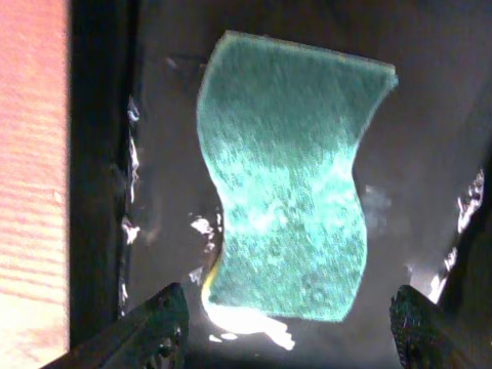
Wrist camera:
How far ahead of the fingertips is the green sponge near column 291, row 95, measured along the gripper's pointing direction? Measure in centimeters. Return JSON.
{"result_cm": 6}

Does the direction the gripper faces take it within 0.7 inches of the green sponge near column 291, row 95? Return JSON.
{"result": false}

